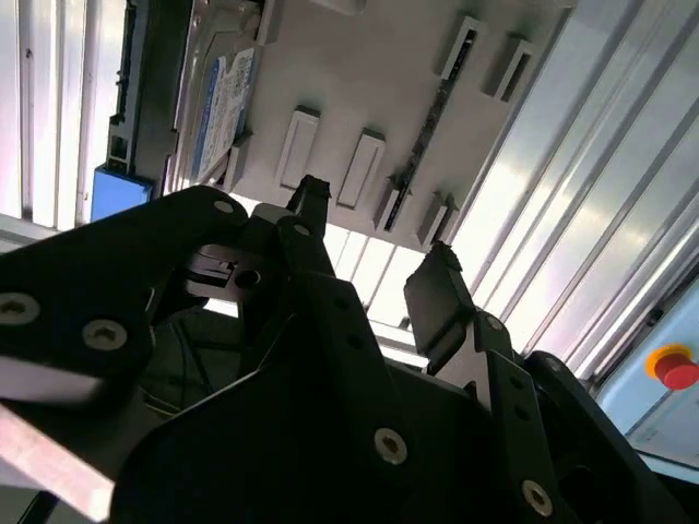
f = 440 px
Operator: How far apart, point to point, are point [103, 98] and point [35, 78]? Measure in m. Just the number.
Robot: 0.044
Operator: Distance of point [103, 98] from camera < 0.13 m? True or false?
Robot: False.
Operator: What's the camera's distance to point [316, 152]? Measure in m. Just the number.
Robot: 0.302
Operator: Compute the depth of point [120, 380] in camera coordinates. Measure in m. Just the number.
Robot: 0.059
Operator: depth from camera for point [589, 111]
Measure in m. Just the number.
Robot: 0.298
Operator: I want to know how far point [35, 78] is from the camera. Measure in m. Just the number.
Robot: 0.287
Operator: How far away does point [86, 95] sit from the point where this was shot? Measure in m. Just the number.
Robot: 0.293
